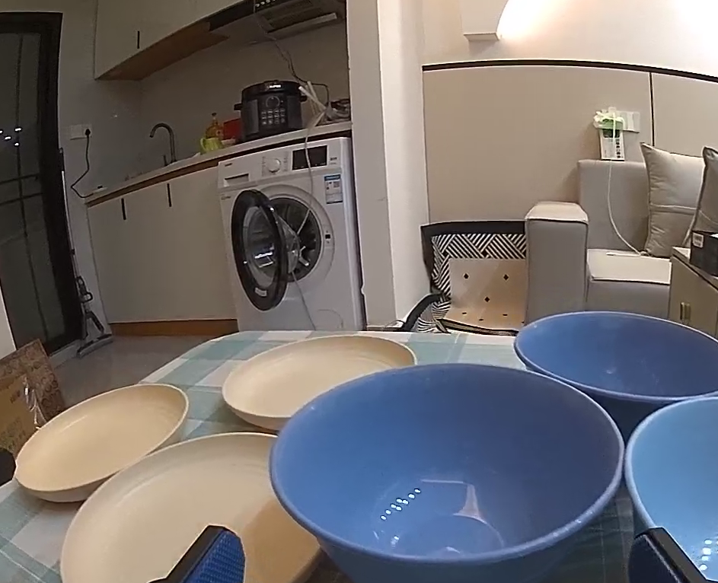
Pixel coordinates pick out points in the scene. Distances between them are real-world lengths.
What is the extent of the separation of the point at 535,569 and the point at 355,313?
1723 mm

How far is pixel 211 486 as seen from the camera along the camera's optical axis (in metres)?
0.316

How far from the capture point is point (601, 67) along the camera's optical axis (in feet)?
5.666

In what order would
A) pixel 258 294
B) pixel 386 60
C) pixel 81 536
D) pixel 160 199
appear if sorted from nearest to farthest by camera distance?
pixel 81 536
pixel 386 60
pixel 258 294
pixel 160 199

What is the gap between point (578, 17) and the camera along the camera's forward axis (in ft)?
5.684

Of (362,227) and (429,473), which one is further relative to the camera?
(362,227)

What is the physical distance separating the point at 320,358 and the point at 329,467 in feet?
0.981

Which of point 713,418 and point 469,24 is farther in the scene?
point 469,24

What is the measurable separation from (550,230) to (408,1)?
4.476 ft

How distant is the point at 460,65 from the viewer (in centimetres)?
199.4

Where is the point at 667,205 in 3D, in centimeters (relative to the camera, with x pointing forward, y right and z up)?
(149.0, 113.8, 39.8)

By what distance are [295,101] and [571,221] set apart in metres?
1.324

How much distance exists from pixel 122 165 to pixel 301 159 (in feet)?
5.477

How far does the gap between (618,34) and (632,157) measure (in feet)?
2.029

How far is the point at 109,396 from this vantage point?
0.474 meters

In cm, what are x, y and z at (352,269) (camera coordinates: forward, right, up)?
(183.8, -2.5, 8.6)

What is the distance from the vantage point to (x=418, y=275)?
6.904 feet

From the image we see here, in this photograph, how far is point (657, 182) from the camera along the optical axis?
1516 mm

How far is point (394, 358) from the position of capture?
498 millimetres

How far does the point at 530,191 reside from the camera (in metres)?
1.994

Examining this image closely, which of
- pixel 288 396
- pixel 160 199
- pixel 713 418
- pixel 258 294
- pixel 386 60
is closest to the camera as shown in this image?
pixel 713 418

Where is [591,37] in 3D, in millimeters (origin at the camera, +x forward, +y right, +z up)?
(1729, 967, 1243)

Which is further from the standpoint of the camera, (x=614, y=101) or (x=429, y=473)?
(x=614, y=101)
